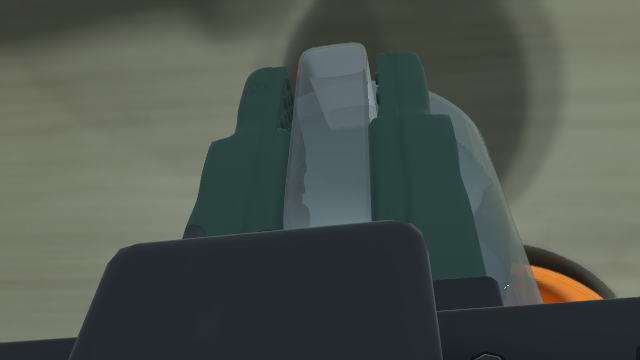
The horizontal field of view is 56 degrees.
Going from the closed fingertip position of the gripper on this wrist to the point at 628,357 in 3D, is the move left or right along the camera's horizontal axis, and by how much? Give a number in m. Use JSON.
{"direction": "right", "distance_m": 0.028}

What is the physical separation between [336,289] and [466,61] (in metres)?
0.267

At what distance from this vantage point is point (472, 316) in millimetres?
72

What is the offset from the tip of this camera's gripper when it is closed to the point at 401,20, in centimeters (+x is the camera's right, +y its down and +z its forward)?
(3.5, -5.9, 13.9)

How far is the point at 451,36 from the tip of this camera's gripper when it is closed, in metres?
0.160

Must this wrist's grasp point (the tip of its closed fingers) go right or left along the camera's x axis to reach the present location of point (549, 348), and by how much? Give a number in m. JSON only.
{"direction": "right", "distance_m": 0.021}

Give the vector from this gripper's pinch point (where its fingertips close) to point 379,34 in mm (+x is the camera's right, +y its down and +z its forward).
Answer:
(25, -53, 143)

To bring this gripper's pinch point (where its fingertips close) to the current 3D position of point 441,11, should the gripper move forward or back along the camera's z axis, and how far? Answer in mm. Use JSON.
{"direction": "forward", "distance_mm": 136}

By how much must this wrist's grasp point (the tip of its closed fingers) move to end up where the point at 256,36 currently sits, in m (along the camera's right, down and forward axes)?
(-0.037, -0.053, 0.149)

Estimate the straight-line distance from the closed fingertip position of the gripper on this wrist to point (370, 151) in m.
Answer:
0.040

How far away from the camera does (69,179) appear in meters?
0.340

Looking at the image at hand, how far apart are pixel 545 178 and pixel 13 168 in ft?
0.956

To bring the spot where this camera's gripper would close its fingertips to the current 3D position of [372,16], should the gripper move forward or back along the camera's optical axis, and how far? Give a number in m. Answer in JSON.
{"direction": "forward", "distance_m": 0.140}

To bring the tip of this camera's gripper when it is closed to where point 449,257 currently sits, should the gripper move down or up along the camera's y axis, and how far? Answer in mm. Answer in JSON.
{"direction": "down", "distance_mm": 31}

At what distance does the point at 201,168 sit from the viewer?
330mm

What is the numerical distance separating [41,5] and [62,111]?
0.056 m

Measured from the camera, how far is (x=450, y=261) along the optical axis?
9.2 centimetres

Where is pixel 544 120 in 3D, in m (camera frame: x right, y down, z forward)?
(0.113, -0.030, 0.304)

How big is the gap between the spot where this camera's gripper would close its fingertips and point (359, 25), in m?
0.154

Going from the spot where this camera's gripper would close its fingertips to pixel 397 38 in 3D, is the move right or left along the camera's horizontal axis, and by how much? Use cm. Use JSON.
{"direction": "right", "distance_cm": 3.3}
